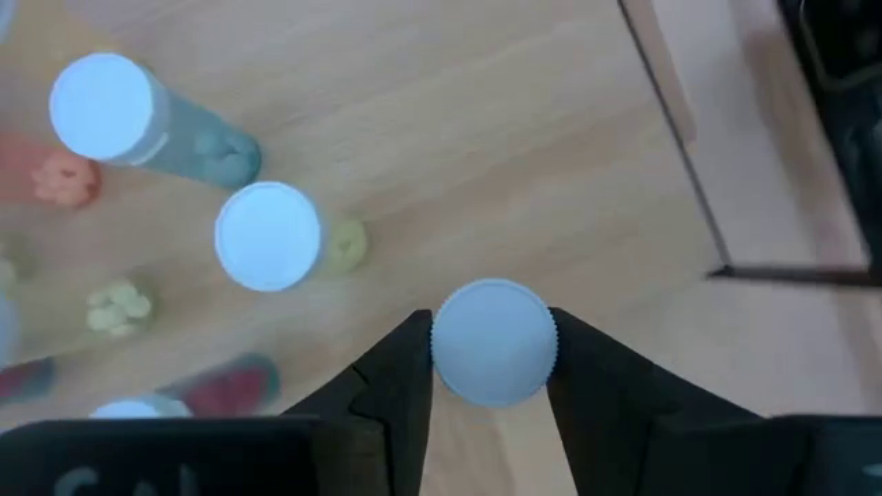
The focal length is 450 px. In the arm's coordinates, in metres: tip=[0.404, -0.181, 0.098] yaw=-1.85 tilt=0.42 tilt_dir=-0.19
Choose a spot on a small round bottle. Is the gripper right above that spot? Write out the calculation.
Small round bottle: at (127, 124)
Where the gripper would land: (486, 330)
Offset right in the picture ≈ -0.081 m
Offset up in the picture ≈ 0.048 m
Picture right, in the arm's axes = (cos(yaw), sin(yaw)) = (cos(-1.85), sin(-1.85)) = (-0.276, -0.961)
Picture up, in the arm's axes = (-sin(yaw), cos(yaw)) = (0.961, -0.276)
Move = offset right * picture right + offset up * picture up = -0.081 * (-0.276, -0.961) + 0.048 * (0.961, -0.276) = (0.068, 0.065) m
New position = tip + move = (0.404, -0.181) + (0.068, 0.065) = (0.472, -0.116) m
Distance to move = sqrt(0.068^2 + 0.065^2) = 0.094 m
Lined up (within 0.02 m)? 0.094 >= 0.02, so no
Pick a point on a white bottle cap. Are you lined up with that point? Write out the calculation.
White bottle cap: at (268, 225)
Where the gripper would land: (486, 330)
Offset right in the picture ≈ -0.050 m
Offset up in the picture ≈ 0.025 m
Picture right, in the arm's axes = (cos(yaw), sin(yaw)) = (cos(-1.85), sin(-1.85)) = (-0.276, -0.961)
Picture up, in the arm's axes = (-sin(yaw), cos(yaw)) = (0.961, -0.276)
Move = offset right * picture right + offset up * picture up = -0.050 * (-0.276, -0.961) + 0.025 * (0.961, -0.276) = (0.038, 0.041) m
New position = tip + move = (0.404, -0.181) + (0.038, 0.041) = (0.442, -0.140) m
Distance to move = sqrt(0.038^2 + 0.041^2) = 0.056 m
Lined up (within 0.02 m)? 0.056 >= 0.02, so no
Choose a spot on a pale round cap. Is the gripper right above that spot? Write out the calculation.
Pale round cap: at (108, 98)
Where the gripper would land: (486, 330)
Offset right in the picture ≈ -0.086 m
Offset up in the picture ≈ 0.054 m
Picture right, in the arm's axes = (cos(yaw), sin(yaw)) = (cos(-1.85), sin(-1.85)) = (-0.276, -0.961)
Picture up, in the arm's axes = (-sin(yaw), cos(yaw)) = (0.961, -0.276)
Move = offset right * picture right + offset up * picture up = -0.086 * (-0.276, -0.961) + 0.054 * (0.961, -0.276) = (0.076, 0.068) m
New position = tip + move = (0.404, -0.181) + (0.076, 0.068) = (0.480, -0.113) m
Distance to move = sqrt(0.076^2 + 0.068^2) = 0.102 m
Lined up (within 0.02 m)? 0.102 >= 0.02, so no
